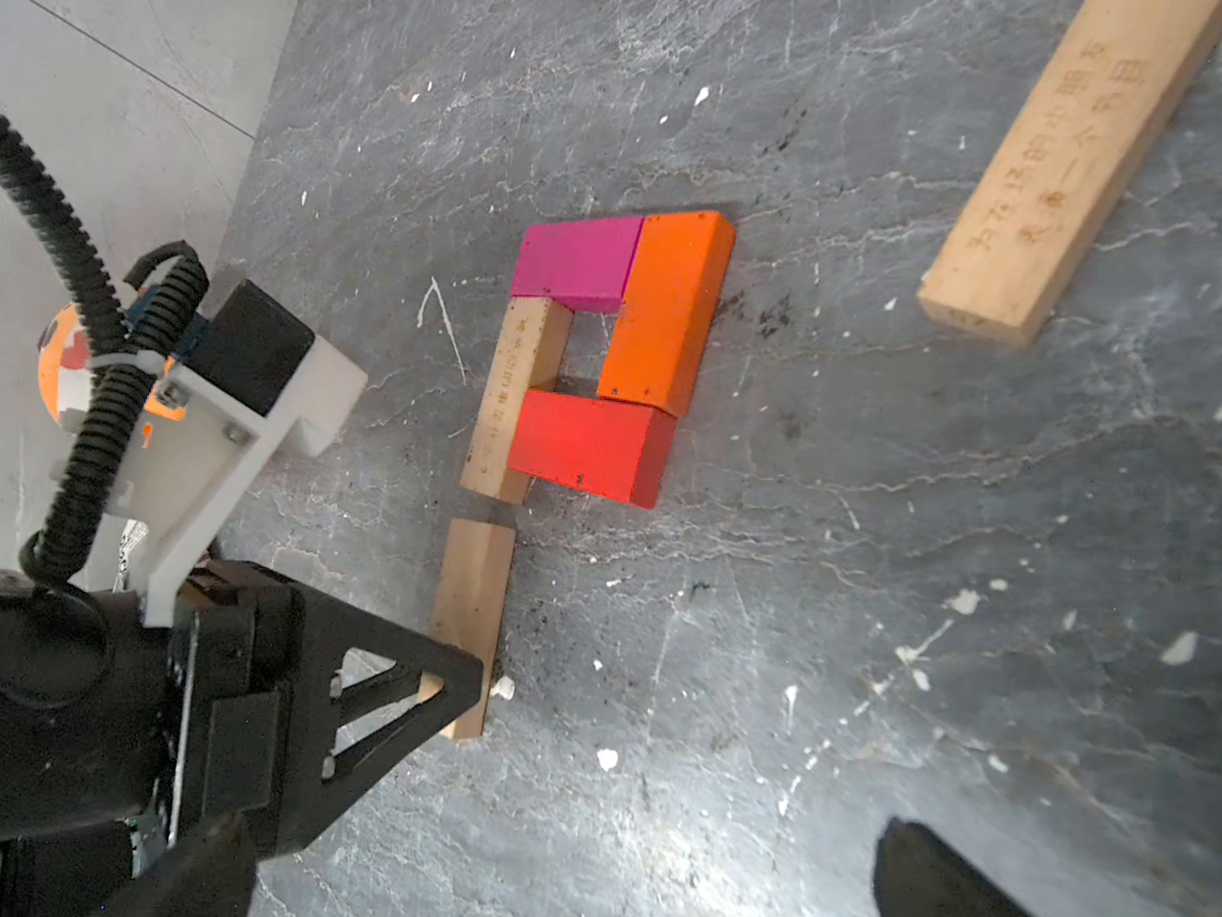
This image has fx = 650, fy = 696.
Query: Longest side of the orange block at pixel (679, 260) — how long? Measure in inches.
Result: 2.4 inches
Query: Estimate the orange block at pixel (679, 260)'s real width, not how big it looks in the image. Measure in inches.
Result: 1.2 inches
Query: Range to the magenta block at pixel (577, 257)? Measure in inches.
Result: 9.5 inches
